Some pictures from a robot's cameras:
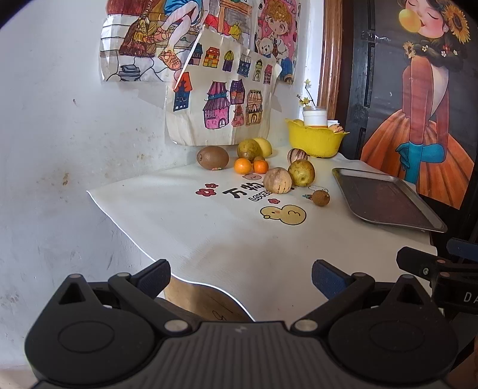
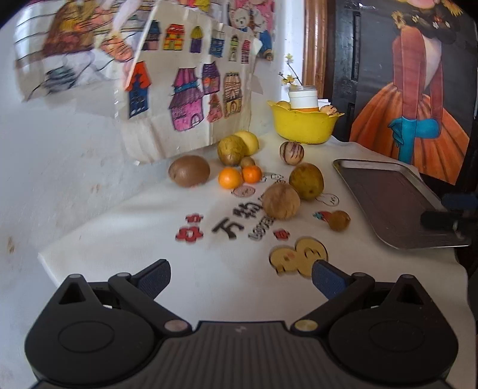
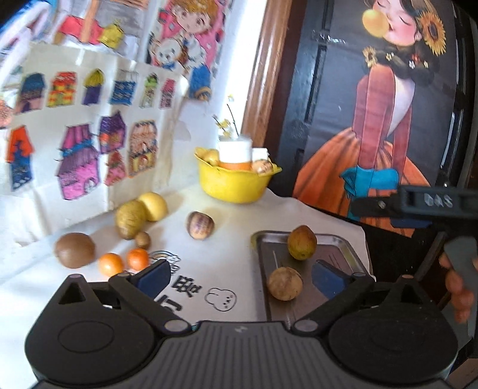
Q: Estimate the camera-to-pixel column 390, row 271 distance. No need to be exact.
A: About 85 cm from the camera.
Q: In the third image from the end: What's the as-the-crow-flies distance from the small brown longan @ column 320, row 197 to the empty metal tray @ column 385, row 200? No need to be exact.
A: Straight line: 18 cm.
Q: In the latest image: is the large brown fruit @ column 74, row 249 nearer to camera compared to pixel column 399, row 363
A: no
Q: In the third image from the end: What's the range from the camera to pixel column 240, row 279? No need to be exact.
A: 18 cm or so.
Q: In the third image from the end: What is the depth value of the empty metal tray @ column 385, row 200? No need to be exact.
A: 39 cm, roughly.
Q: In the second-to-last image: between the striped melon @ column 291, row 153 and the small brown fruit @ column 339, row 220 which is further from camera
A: My answer is the striped melon.
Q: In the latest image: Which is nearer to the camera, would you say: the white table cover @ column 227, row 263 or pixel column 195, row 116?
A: Looks like the white table cover @ column 227, row 263.
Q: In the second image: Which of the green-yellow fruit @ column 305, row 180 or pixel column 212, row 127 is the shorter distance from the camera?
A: The green-yellow fruit @ column 305, row 180 is in front.
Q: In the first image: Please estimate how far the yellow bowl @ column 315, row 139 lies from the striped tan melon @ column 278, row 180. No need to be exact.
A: My estimate is 35 cm.
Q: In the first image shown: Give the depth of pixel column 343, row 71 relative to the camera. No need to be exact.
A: Its depth is about 73 cm.
